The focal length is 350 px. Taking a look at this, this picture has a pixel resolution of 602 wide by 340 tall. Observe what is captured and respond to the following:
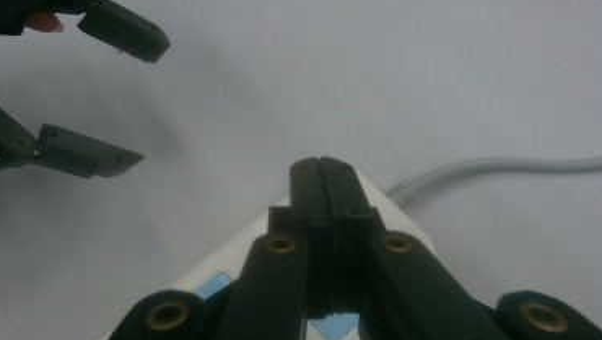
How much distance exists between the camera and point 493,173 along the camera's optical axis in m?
0.22

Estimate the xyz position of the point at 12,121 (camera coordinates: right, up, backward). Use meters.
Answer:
(-0.113, 0.019, -0.133)

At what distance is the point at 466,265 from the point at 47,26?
0.811 ft

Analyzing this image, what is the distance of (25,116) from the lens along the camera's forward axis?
241 millimetres

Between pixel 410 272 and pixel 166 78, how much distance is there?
242mm

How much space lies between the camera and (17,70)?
26.1 cm

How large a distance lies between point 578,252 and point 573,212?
0.02 m

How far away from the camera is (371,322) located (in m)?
0.07

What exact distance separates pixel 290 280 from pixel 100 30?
183mm

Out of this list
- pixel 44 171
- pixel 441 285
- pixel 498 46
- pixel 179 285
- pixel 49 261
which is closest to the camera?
pixel 441 285

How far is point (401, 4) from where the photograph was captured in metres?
0.29

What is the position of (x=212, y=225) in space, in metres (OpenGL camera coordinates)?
(-0.052, -0.032, -0.204)

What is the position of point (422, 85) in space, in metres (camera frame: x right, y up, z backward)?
(0.085, 0.060, -0.250)

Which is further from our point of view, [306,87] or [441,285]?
[306,87]

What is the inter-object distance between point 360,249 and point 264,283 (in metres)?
0.03

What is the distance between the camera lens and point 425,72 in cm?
25.5

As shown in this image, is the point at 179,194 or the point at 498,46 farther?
the point at 498,46

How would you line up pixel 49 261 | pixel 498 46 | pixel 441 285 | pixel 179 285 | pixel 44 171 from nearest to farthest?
pixel 441 285 → pixel 179 285 → pixel 49 261 → pixel 44 171 → pixel 498 46

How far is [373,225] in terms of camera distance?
81 millimetres

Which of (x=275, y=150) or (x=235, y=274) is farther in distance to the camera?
(x=275, y=150)

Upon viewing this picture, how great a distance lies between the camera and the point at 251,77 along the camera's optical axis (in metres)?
0.26

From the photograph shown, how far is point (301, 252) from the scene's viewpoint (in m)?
0.07

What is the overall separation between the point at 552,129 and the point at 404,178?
0.10m
